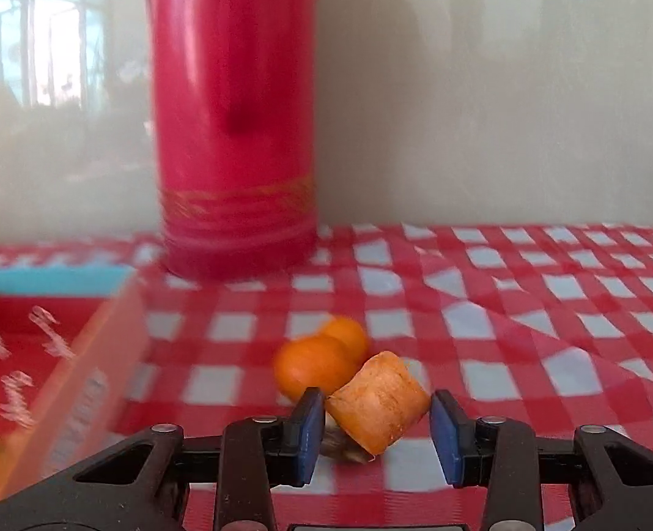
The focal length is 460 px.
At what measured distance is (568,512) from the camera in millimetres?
159

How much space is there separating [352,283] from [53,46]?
0.46m

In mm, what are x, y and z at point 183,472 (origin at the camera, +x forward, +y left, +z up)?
(89, 32, -44)

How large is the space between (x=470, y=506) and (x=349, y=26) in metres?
0.45

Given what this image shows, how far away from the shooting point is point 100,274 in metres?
0.28

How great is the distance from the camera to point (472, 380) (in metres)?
0.26

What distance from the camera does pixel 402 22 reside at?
438mm

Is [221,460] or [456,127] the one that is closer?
[221,460]

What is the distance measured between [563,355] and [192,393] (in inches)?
9.24

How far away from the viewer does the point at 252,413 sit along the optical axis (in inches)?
9.50

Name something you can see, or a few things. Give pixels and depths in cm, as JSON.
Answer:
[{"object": "tall red thermos", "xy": [236, 82], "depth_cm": 29.3}]

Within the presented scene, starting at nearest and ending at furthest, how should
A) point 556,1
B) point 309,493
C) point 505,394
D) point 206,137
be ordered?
point 309,493, point 505,394, point 206,137, point 556,1

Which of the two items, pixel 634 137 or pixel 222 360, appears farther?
pixel 634 137

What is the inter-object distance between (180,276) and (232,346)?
0.399ft

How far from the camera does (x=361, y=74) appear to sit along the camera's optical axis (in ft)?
1.52

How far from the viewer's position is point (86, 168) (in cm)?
49.9

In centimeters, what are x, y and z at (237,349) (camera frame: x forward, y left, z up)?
(29.7, 6.0, -5.5)

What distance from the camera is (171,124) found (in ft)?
1.14
